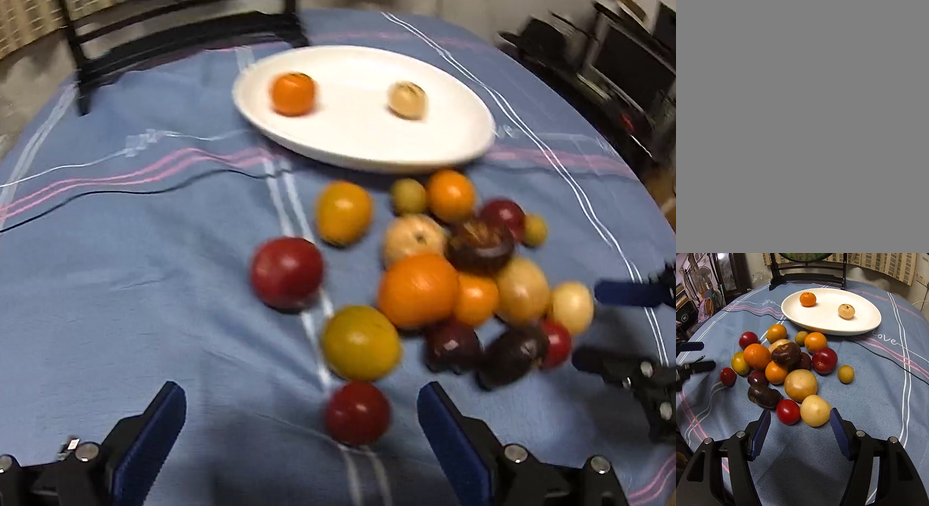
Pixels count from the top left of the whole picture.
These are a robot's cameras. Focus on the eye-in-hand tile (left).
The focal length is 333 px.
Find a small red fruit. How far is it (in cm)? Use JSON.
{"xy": [357, 412], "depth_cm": 14.1}
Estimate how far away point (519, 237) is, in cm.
19.5
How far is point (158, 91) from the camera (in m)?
0.343
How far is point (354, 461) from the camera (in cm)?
14.8
